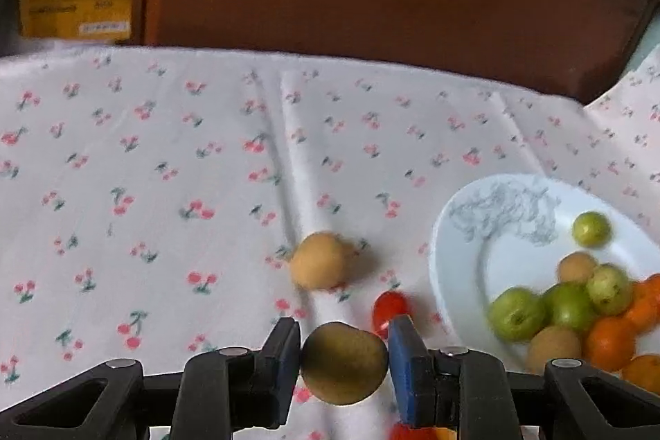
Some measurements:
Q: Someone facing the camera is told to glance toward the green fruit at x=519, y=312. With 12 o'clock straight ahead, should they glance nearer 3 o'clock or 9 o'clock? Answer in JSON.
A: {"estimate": "9 o'clock"}
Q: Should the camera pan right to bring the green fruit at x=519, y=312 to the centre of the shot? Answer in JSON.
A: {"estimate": "yes"}
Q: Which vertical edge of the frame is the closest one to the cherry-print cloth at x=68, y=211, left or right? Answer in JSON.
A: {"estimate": "left"}
